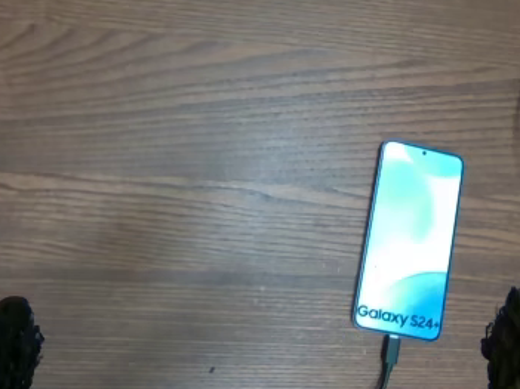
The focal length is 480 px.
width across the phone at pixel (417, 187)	0.075m.
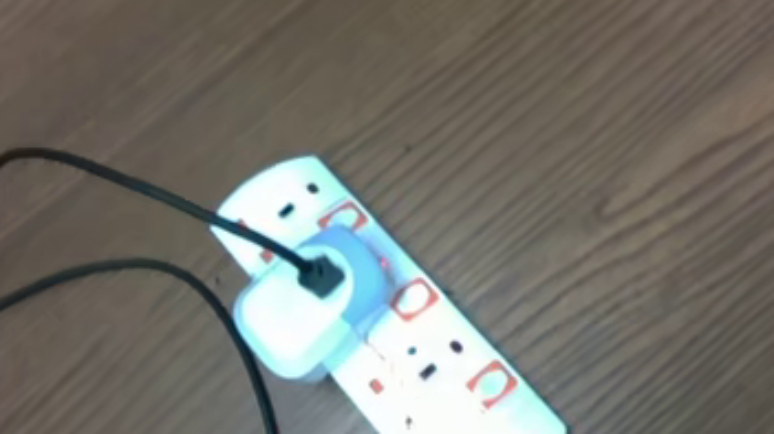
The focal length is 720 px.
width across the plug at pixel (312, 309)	0.067m.
